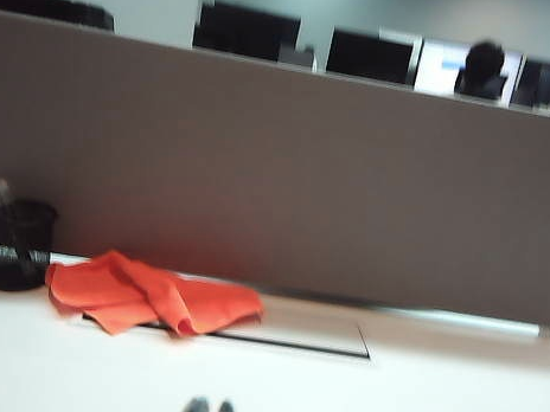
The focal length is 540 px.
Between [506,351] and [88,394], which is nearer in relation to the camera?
[88,394]

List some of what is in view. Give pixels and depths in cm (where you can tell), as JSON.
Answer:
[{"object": "crumpled orange cloth", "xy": [153, 294], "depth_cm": 71.6}, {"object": "grey divider", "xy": [254, 182], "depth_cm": 74.6}, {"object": "black mesh pen cup", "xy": [18, 244]}]

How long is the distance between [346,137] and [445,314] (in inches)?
14.17

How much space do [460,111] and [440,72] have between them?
3.402 metres

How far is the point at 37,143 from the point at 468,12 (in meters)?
4.583

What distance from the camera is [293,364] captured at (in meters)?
0.664

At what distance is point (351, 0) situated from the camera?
4.698 meters

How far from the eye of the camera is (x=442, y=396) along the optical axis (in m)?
0.662

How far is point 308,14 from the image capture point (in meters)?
4.771

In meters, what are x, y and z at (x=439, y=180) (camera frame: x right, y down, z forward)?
(0.228, -0.035, 0.753)

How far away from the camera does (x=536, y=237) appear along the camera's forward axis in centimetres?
78.8

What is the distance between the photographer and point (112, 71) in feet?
2.270

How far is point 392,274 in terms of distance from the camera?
2.640ft

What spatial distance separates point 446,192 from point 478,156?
0.063m

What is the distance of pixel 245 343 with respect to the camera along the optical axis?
0.689 m

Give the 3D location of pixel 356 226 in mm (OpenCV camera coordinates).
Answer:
(117, 30, 774)

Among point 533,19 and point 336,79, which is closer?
point 336,79

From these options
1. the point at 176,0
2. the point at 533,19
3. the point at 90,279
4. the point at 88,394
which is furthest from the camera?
the point at 533,19
